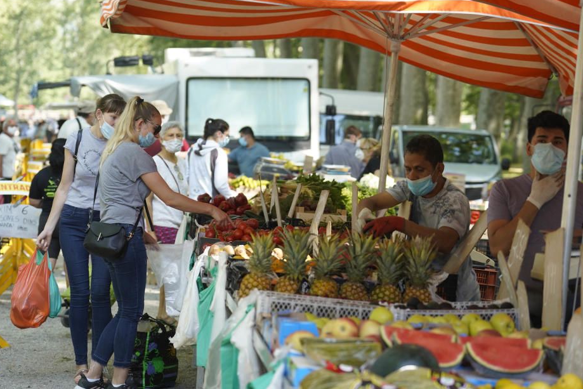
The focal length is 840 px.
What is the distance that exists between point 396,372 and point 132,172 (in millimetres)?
3165

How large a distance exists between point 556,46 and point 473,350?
4513mm

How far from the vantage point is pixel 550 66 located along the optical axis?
320 inches

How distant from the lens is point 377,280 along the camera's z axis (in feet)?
15.2

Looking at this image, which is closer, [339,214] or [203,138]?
[339,214]

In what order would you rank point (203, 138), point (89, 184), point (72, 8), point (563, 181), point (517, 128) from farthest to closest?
1. point (72, 8)
2. point (517, 128)
3. point (203, 138)
4. point (89, 184)
5. point (563, 181)

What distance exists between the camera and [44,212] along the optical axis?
8.09 meters

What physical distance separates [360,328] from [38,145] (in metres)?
18.7

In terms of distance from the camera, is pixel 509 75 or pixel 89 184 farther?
pixel 509 75

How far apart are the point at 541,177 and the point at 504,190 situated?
23 cm

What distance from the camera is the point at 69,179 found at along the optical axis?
644 cm

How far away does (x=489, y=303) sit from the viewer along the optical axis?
4272mm

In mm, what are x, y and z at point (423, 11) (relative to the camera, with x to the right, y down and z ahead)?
(779, -1079, 4967)

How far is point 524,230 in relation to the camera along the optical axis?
412 cm

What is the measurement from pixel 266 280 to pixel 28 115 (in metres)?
79.1

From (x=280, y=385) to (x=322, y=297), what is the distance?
84 centimetres

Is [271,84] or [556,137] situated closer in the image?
[556,137]

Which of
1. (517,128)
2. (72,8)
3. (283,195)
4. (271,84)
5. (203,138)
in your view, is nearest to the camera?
(283,195)

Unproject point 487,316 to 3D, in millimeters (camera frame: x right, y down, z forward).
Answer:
(948, 592, 4069)

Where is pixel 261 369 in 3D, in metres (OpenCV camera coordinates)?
(-0.14, 0.82, 3.92)

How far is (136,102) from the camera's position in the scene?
590 centimetres

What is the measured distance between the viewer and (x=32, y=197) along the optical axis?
8.04 metres

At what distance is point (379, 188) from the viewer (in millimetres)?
7174
